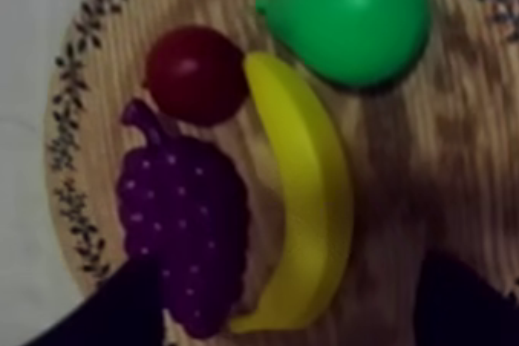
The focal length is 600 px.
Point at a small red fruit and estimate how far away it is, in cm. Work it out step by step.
Position in the image: (196, 75)
Endpoints: (195, 25), (195, 124)
Apparent size = 124 - 25 = 99 px
Real size ~ 5.2 cm
Distance = focal length * real size / apparent size = 600 * 5.2 / 99 = 31.5 cm
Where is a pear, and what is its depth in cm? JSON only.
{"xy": [348, 11], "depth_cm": 24.9}
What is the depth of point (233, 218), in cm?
30.8
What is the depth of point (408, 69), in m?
0.302
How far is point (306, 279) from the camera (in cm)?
29.6
